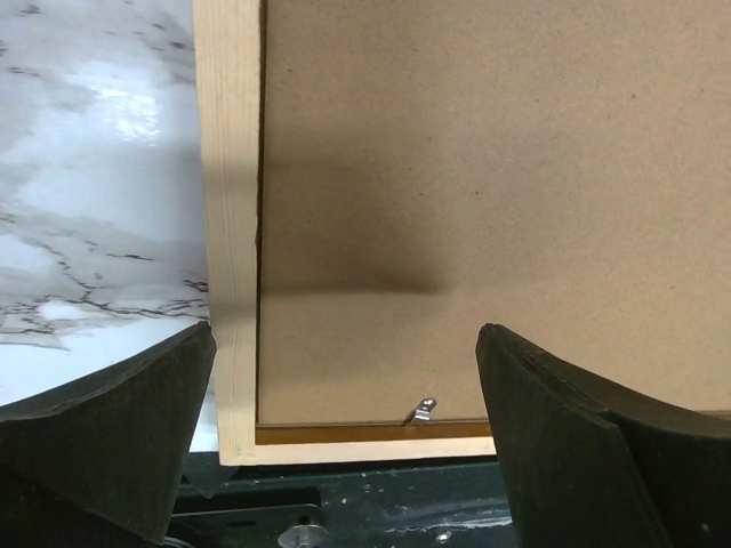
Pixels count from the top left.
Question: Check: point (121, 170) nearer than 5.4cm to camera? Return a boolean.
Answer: False

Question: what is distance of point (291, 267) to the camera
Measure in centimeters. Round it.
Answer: About 16cm

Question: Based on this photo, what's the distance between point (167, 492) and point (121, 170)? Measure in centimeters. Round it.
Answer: About 9cm

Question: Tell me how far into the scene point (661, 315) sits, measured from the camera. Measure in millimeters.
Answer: About 199mm

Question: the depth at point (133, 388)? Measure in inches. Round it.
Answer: About 4in

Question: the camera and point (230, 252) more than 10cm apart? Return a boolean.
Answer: True

